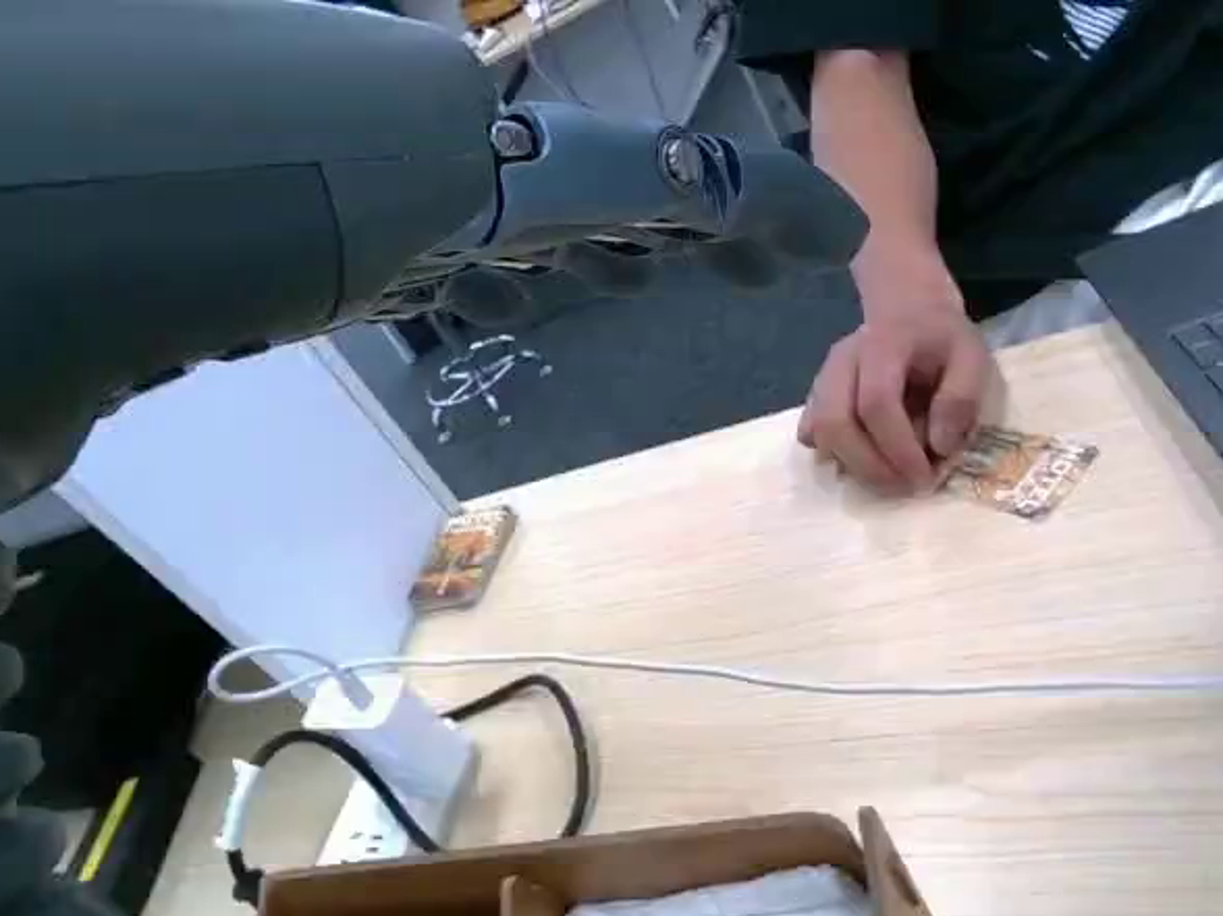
The distance separating the white power strip near [366, 833] and the small card near [1024, 472] is roughly 355 mm.
The width of the small card near [1024, 472] is 60 mm.
